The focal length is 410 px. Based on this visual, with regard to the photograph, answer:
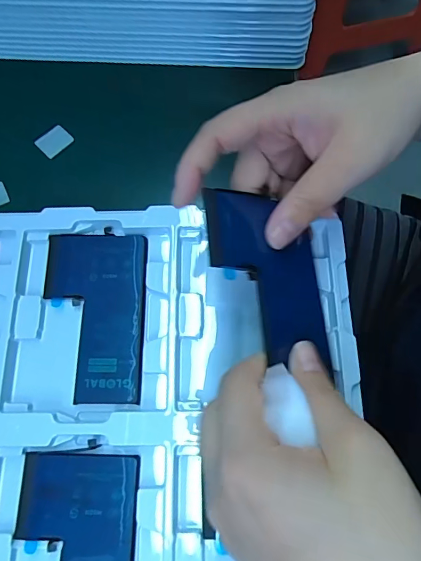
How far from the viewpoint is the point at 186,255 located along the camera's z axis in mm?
275

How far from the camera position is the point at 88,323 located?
264mm

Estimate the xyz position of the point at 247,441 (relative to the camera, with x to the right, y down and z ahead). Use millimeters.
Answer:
(14, 62, 160)

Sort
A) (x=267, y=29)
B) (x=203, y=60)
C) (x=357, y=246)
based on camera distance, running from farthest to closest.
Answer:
(x=357, y=246) > (x=203, y=60) > (x=267, y=29)

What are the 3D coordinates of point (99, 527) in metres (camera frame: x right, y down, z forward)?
(-0.060, 0.134, 0.225)

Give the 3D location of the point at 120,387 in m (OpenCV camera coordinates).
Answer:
(-0.054, 0.065, 0.249)

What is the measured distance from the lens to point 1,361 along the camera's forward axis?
25.1 centimetres

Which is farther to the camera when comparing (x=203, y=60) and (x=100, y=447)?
(x=203, y=60)

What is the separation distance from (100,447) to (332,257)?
0.600ft

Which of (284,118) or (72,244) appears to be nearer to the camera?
(284,118)

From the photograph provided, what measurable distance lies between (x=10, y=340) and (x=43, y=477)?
8.2cm

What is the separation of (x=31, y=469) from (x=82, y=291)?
10.8 centimetres

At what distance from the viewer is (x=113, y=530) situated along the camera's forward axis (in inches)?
8.81

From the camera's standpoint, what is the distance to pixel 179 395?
9.76 inches

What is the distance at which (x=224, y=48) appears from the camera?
1.056 feet

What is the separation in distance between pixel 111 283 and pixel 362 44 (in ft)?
3.736

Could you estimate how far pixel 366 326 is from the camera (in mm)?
404

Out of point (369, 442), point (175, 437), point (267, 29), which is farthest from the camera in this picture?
point (267, 29)

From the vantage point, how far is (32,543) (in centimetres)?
22.5

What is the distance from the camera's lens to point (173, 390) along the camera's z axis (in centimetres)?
24.8

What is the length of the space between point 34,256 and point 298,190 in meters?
0.178

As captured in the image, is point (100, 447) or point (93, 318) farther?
point (93, 318)

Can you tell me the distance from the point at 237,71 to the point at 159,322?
0.220 meters
